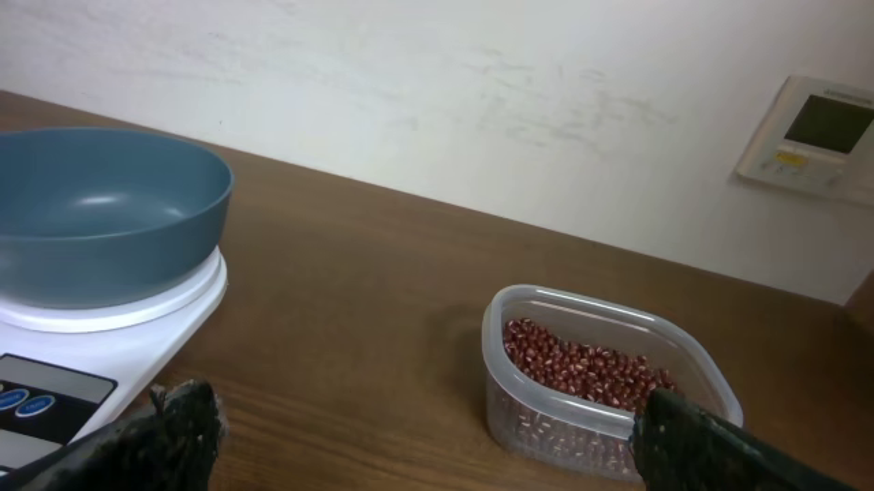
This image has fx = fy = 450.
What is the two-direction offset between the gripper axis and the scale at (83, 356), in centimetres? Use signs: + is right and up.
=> [-20.7, -9.7]
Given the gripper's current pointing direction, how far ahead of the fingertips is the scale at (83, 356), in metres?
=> 0.135
